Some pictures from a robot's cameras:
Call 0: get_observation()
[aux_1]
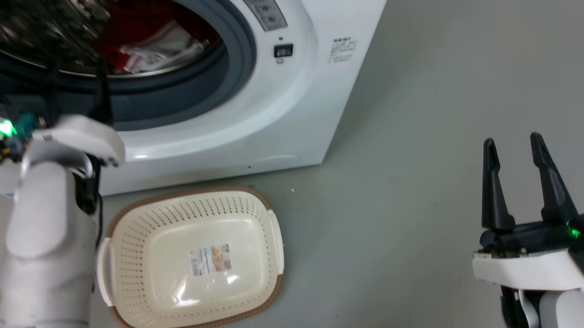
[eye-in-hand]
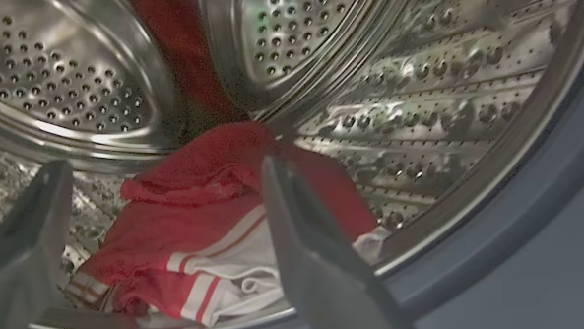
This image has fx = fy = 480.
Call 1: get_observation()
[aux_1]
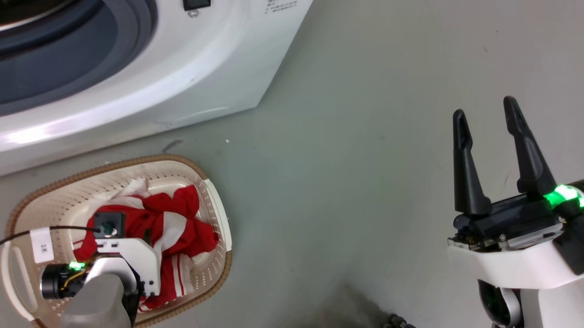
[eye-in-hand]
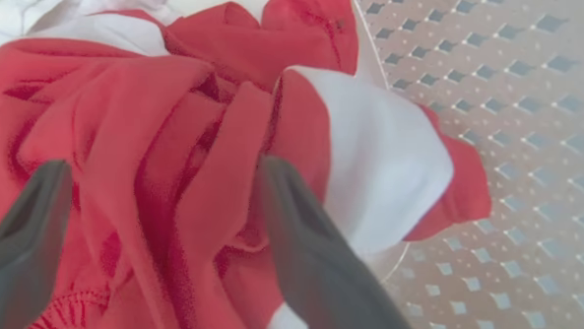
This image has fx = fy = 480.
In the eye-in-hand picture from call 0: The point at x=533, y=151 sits 246 mm from the camera.
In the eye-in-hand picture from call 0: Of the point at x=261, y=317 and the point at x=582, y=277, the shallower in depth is the point at x=582, y=277.
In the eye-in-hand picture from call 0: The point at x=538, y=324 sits 218 mm from the camera.
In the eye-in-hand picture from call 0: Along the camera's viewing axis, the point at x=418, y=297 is 257 mm out.
